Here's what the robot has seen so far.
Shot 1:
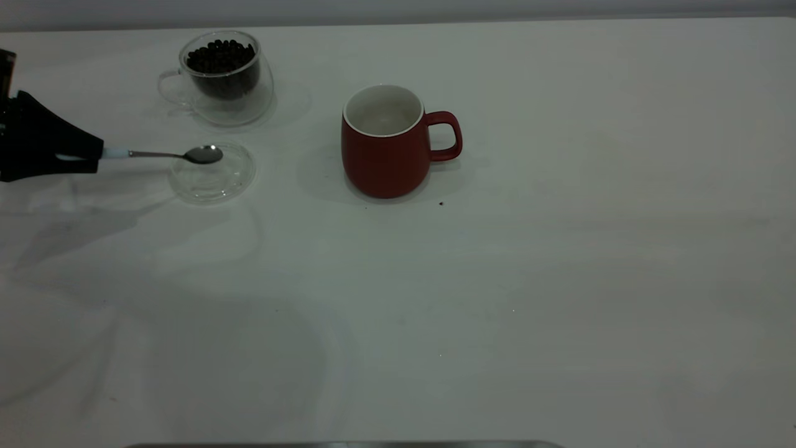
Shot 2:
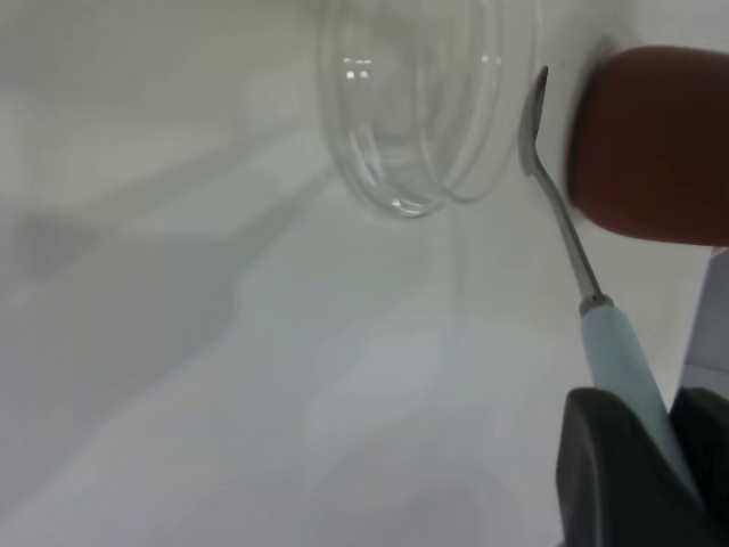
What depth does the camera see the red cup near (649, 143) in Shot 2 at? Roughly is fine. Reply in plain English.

12 inches, roughly.

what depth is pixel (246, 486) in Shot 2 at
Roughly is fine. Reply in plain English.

I'd estimate 8 inches.

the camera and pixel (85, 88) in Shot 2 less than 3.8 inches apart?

no

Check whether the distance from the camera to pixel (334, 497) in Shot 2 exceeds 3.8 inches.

yes

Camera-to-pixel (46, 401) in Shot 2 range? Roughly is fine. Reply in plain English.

Pixel (46, 401) in Shot 2 sits about 5 inches away.

